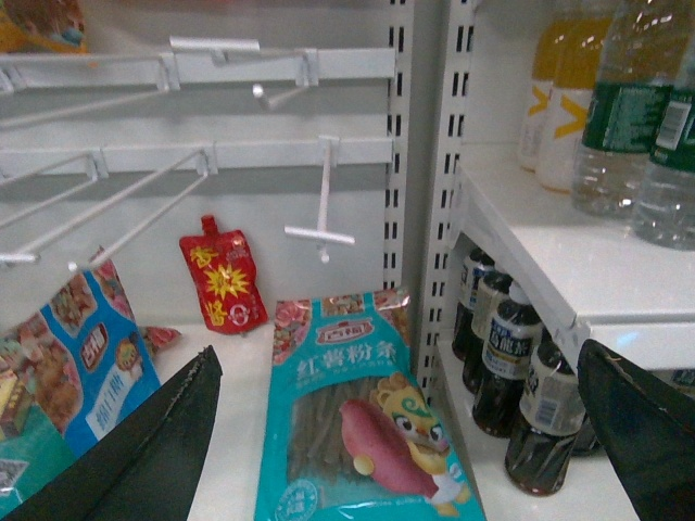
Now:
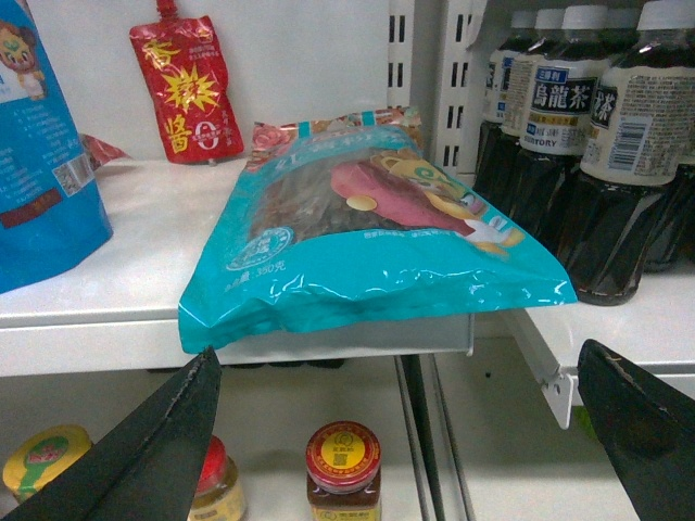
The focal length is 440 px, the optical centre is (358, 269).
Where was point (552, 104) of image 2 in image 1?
[502, 348]
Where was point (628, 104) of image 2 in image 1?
[545, 391]
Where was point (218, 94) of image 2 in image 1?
[248, 284]
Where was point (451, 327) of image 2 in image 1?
out of view
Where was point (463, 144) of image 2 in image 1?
[445, 306]
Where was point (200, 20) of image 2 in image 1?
[234, 232]
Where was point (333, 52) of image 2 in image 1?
[340, 248]
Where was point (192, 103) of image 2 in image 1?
[228, 292]
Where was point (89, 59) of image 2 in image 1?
[147, 260]
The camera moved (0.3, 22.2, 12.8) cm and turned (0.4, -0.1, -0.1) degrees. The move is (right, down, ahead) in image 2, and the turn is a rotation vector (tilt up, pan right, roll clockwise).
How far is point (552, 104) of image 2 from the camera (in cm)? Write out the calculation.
Match in image 1: (502, 348)
Lens distortion: small
With the camera's turn undone = (502, 348) rotated by (-0.4, 0.1, 0.1) degrees = (503, 351)
Disparity in y = 351 - 104 = 247 px
Pixels from centre = 351 - 269 = 82 px
Depth = (focal length * move down - pixels from centre * move ahead) / disparity = (440 * 22.2 - 82 * 12.8) / 247 = (9768 - 1049.6) / 247 = 8718.4 / 247 = 35.3 cm
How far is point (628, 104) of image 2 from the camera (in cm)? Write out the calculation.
Match in image 1: (545, 391)
Lens distortion: small
With the camera's turn undone = (545, 391) rotated by (-0.4, 0.1, 0.1) degrees = (546, 395)
Disparity in y = 395 - 104 = 291 px
Pixels from centre = 395 - 269 = 126 px
Depth = (focal length * move down - pixels from centre * move ahead) / disparity = (440 * 22.2 - 126 * 12.8) / 291 = (9768 - 1612.8) / 291 = 8155.2 / 291 = 28.0 cm
